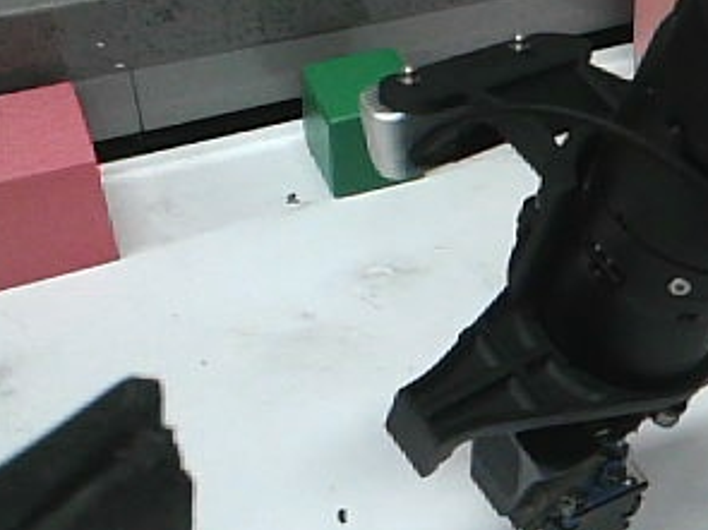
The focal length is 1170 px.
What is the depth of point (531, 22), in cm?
64.1
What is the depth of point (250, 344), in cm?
49.9
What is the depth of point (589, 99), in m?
0.330
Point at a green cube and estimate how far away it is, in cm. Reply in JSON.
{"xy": [337, 80], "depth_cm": 56.4}
